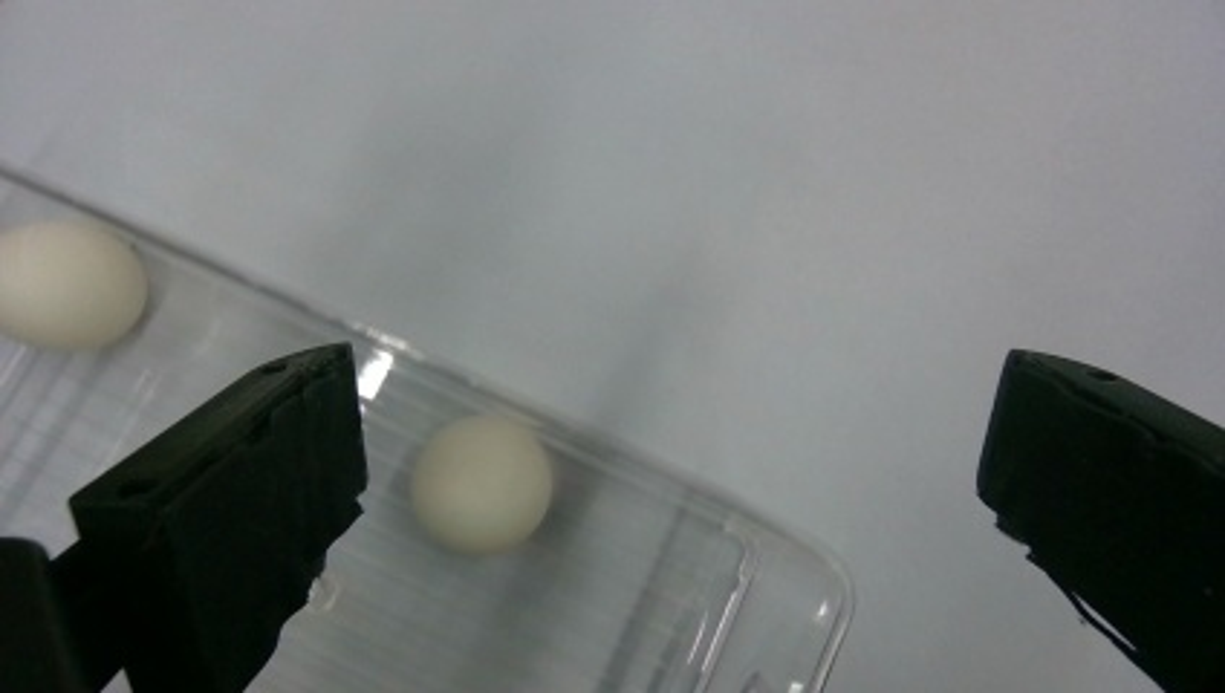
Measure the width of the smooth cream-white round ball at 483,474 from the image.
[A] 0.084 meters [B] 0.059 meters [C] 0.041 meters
C
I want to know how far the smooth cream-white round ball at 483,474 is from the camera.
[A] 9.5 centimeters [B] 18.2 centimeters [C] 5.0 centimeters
B
